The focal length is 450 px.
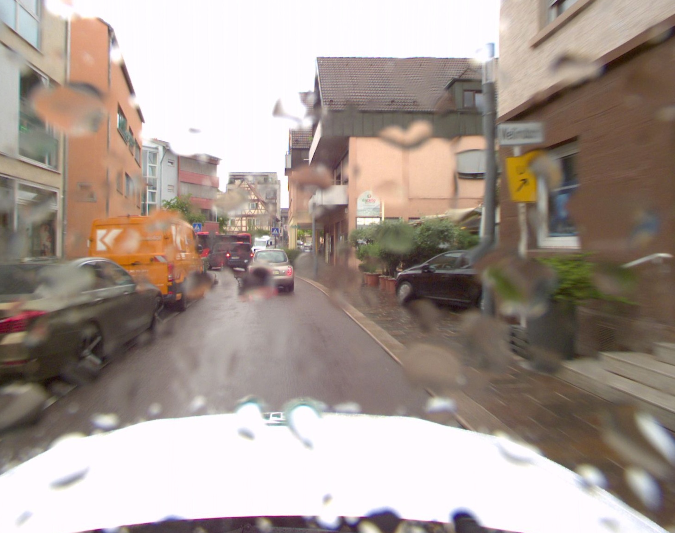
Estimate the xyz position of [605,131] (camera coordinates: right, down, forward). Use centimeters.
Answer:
(303, -155, 563)

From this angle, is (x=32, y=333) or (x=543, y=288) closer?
(x=32, y=333)

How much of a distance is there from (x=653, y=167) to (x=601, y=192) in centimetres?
83

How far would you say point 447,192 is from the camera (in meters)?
24.1

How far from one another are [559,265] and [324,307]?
655 cm

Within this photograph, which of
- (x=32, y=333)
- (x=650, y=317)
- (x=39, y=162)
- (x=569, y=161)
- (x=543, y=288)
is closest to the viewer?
(x=32, y=333)

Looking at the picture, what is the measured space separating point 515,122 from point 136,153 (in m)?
26.9

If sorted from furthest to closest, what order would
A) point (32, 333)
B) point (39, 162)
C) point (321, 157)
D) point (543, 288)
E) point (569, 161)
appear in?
point (321, 157) → point (39, 162) → point (569, 161) → point (543, 288) → point (32, 333)

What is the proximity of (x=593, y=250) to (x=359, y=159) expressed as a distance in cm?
1883

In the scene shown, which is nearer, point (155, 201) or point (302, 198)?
point (302, 198)

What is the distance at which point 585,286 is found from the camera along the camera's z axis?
587 centimetres

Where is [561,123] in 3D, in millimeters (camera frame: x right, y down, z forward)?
(2871, -1862, 6306)

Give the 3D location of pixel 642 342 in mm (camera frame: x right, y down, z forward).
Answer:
(3003, 742, 5089)

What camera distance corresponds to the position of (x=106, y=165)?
17.1 meters

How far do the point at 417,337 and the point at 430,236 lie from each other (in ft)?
22.0

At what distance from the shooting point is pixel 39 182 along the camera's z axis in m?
11.4

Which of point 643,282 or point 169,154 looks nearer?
point 643,282

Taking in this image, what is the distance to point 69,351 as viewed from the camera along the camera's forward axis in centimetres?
450

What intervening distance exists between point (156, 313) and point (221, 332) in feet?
4.08

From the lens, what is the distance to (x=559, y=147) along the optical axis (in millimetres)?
6584

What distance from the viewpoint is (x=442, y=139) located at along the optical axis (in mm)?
24271

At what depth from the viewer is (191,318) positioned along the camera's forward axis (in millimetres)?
9429

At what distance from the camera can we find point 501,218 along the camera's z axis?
8.18 m
